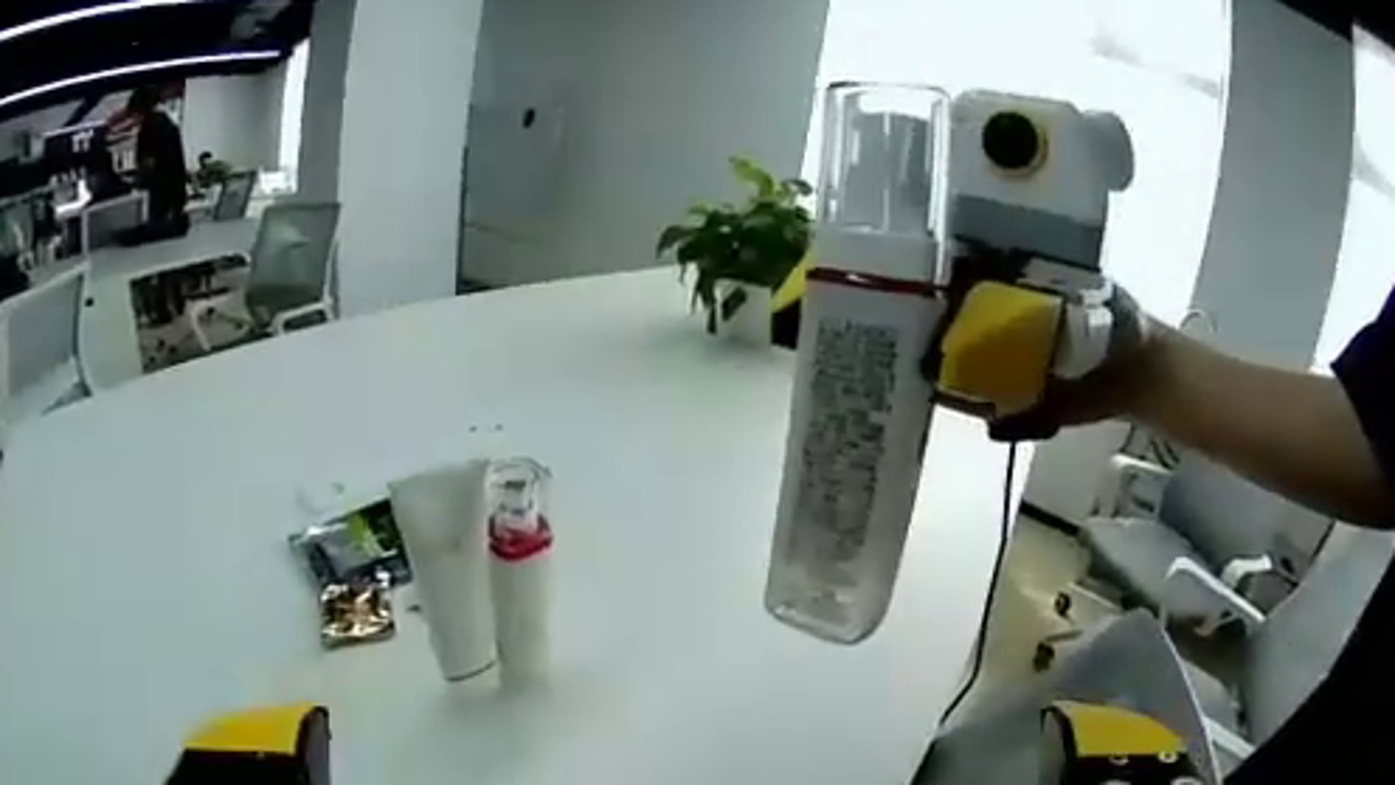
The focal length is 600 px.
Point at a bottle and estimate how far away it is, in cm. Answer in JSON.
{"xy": [878, 277], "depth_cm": 10.5}
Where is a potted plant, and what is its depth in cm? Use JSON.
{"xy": [741, 249], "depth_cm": 105.7}
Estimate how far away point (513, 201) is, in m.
3.41
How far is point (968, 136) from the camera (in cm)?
18.0
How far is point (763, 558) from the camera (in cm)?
57.0
